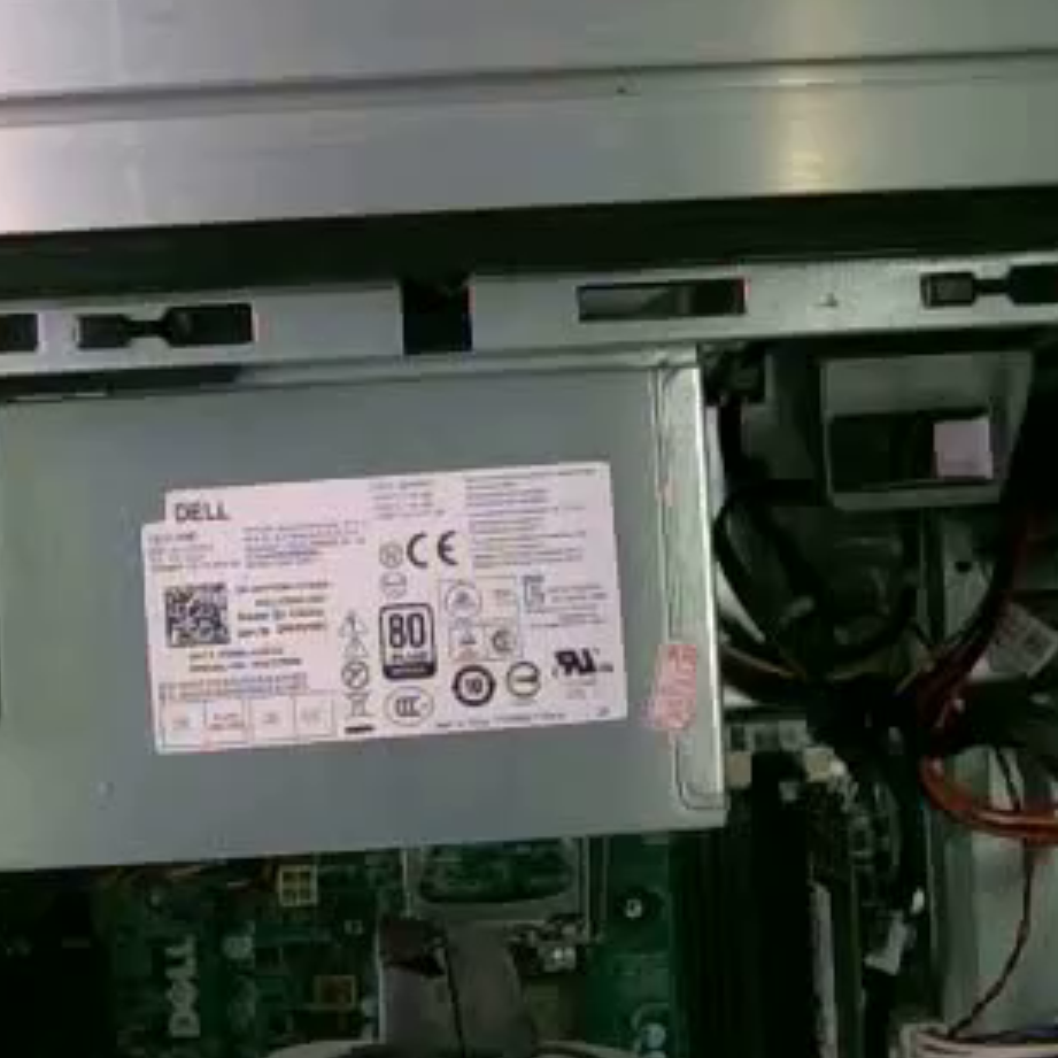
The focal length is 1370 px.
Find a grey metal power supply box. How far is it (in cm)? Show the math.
Position in the image: (360, 611)
Edges: (302, 385), (332, 849)
Span in pixels = sqrt((332 - 302)**2 + (849 - 385)**2) = 465 px
Actual span ~ 7.6 cm
Depth = focal length * actual span / span in pixels = 1370 * 7.6 / 465 = 22.4 cm
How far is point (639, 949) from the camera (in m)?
0.362
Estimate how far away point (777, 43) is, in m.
0.391
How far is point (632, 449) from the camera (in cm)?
22.4
